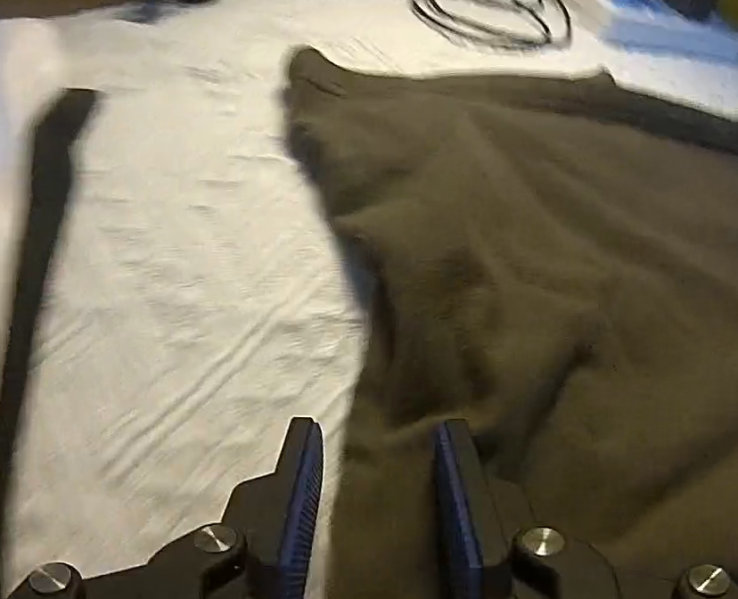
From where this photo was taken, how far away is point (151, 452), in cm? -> ~12.4 centimeters
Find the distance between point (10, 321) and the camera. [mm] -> ~125 millimeters
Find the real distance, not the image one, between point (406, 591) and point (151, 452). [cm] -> ~6.9 centimeters
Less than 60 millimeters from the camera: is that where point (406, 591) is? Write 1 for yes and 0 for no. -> 0
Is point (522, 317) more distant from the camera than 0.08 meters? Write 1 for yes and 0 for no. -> 1
